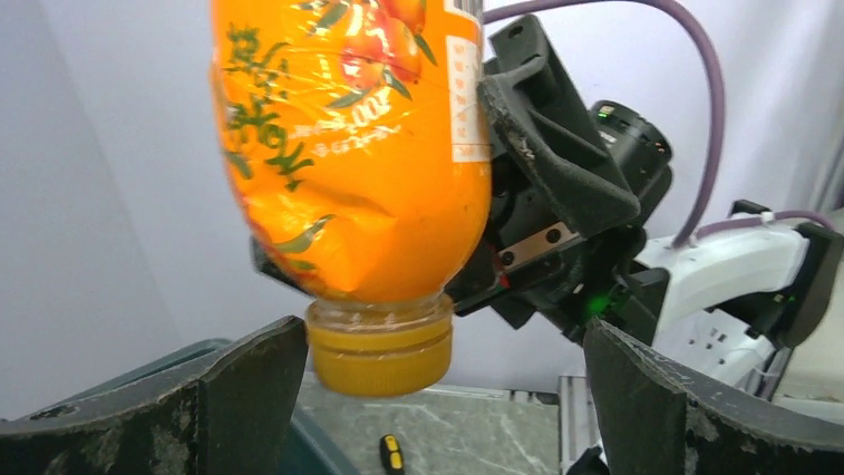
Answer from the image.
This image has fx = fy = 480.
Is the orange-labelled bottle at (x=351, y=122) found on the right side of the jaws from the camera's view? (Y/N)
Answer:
N
